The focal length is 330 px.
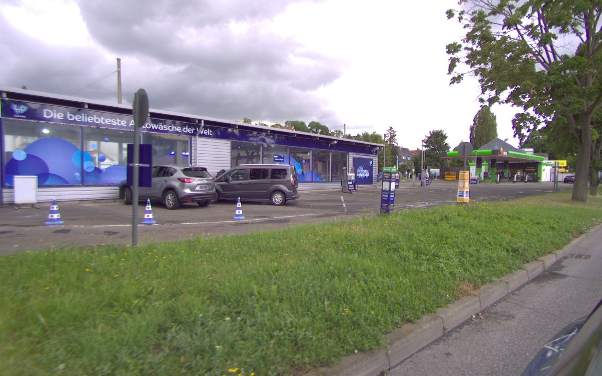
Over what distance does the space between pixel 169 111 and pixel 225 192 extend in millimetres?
4598

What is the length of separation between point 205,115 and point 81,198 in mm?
6711

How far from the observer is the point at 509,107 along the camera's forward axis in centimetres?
2307

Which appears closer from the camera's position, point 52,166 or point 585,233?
point 585,233

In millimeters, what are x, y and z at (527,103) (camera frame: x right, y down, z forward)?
(14688, -5284, 21670)

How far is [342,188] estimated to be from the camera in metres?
24.7

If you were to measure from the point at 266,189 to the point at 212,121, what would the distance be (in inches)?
230

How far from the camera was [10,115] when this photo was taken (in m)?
11.5

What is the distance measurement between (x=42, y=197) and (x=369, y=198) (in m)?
15.6

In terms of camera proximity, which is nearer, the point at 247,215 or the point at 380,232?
the point at 380,232

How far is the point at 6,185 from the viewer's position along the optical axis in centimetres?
1151

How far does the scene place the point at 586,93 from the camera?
16.8m

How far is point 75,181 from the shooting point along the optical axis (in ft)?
43.1

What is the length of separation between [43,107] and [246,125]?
32.4ft

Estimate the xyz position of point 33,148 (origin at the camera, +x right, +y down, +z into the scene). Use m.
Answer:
(-10.12, -1.44, 12.09)

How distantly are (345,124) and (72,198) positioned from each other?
32836mm

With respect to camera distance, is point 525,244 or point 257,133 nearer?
point 525,244

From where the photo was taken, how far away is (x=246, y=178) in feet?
48.2

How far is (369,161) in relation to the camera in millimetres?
30801

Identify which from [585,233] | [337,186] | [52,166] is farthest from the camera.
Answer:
[337,186]

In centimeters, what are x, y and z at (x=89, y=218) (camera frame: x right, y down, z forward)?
(-608, 85, 925)

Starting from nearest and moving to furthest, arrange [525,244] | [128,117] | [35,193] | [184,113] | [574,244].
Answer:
[525,244] → [574,244] → [35,193] → [128,117] → [184,113]

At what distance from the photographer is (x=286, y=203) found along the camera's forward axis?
15211mm
